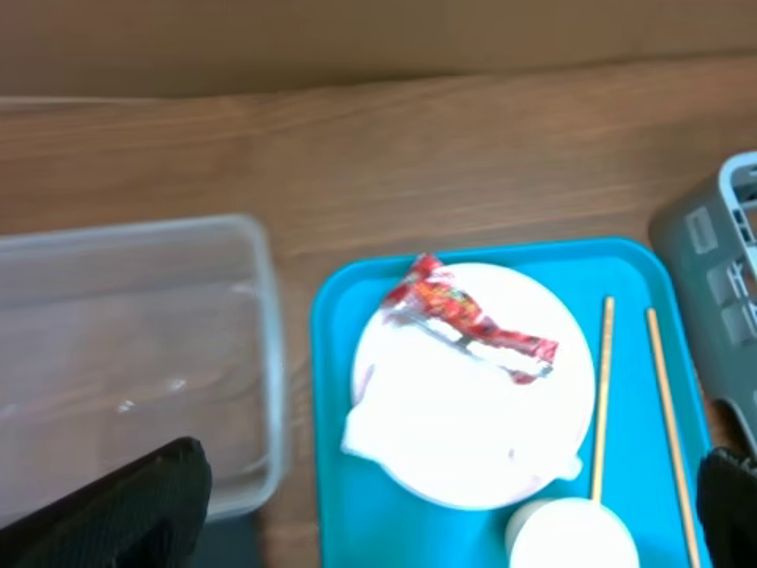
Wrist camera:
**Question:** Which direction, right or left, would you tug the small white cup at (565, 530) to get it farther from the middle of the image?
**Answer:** right

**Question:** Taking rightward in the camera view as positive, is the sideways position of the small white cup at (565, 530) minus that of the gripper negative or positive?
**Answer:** positive

